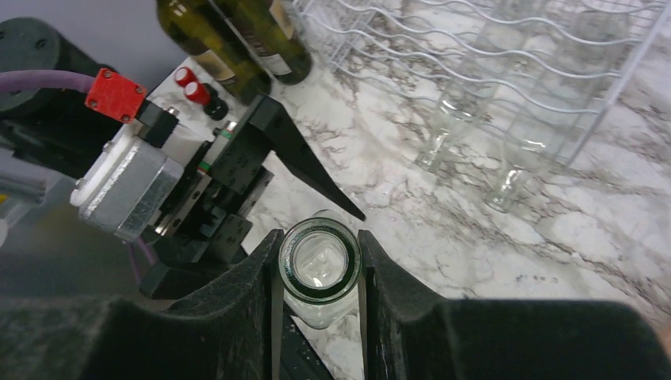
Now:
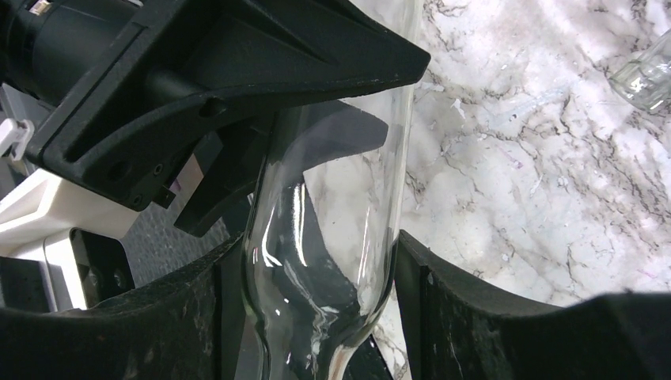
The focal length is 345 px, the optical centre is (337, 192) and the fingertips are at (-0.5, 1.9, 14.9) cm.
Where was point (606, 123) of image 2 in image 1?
[428, 187]
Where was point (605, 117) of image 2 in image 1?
[426, 184]
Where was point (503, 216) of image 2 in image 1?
[396, 251]
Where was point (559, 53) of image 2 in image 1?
[395, 160]
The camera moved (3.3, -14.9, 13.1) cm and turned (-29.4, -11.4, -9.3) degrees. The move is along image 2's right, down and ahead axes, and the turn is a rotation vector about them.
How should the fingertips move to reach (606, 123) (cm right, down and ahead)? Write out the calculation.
Match in image 1: (428, 187)
Lens distortion: small
Without the rotation = (428, 187) rotated by (29.4, 11.4, 9.3) degrees = (545, 9)
Disparity in y = 9 − 123 = -114 px
Pixels from centre = 9 − 192 = -183 px
Depth = (focal length × move down − pixels from centre × move ahead) / disparity = (345 × (-14.9) − (-183) × 13.1) / (-114) = (-5140.5 − (-2397.3)) / (-114) = -2743.2 / (-114) = 24.1 cm
Right of the camera ≈ 19.1 cm
Down from the camera ≈ -4.9 cm
From the fingertips = (right, down, depth) − fingertips = (19.1, -4.9, 24.1) − (-0.5, 1.9, 14.9) = (19.6, -6.8, 9.2) cm
Between the fingers? no
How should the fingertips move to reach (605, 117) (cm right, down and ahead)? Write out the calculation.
Match in image 1: (426, 184)
Lens distortion: small
Without the rotation = (426, 184) rotated by (29.4, 11.4, 9.3) degrees = (544, 4)
Disparity in y = 4 − 117 = -113 px
Pixels from centre = 4 − 192 = -188 px
Depth = (focal length × move down − pixels from centre × move ahead) / disparity = (345 × (-14.9) − (-188) × 13.1) / (-113) = (-5140.5 − (-2462.8)) / (-113) = -2677.7 / (-113) = 23.7 cm
Right of the camera ≈ 18.7 cm
Down from the camera ≈ -5.2 cm
From the fingertips = (right, down, depth) − fingertips = (18.7, -5.2, 23.7) − (-0.5, 1.9, 14.9) = (19.2, -7.1, 8.8) cm
Between the fingers? no
